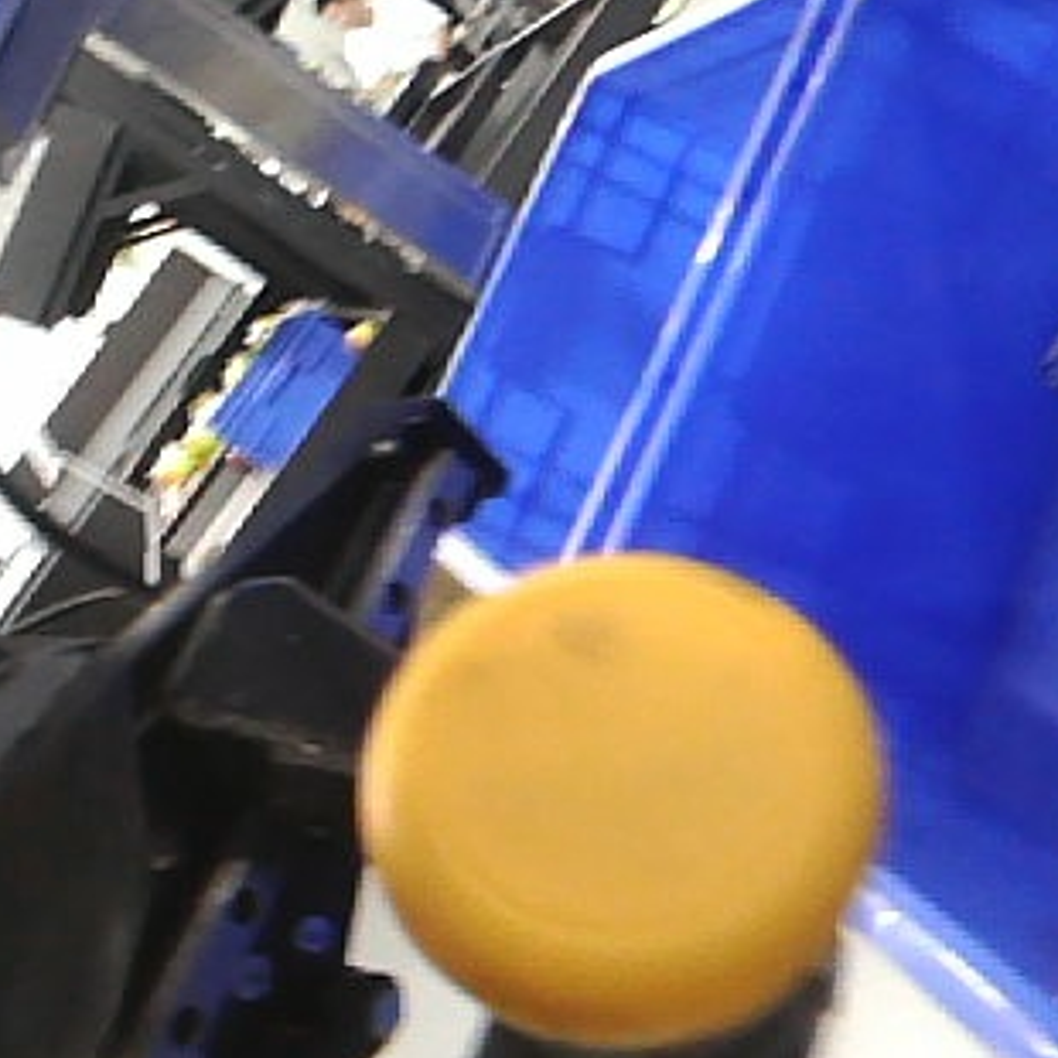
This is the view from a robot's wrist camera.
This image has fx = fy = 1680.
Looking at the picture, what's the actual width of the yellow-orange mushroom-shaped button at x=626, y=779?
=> I'd say 3.7 cm.
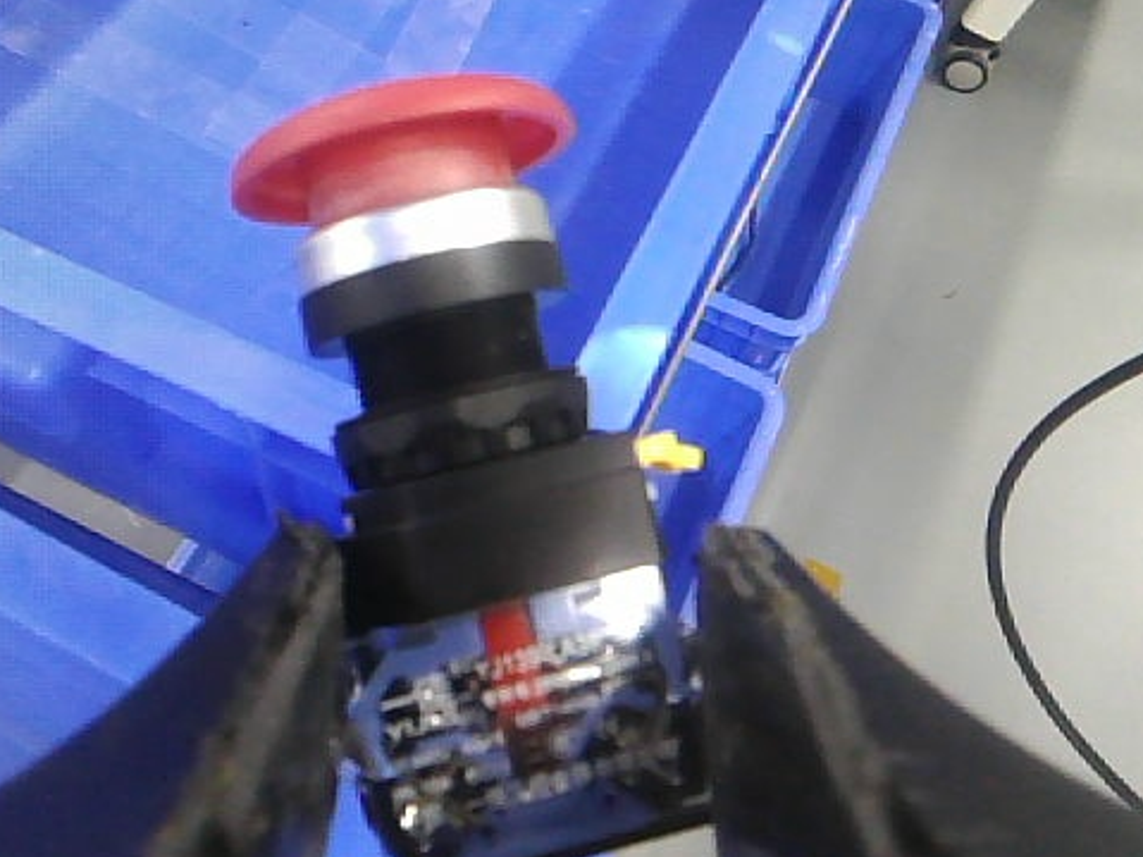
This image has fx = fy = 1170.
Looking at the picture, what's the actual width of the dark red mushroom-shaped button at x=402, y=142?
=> I'd say 1.2 cm.
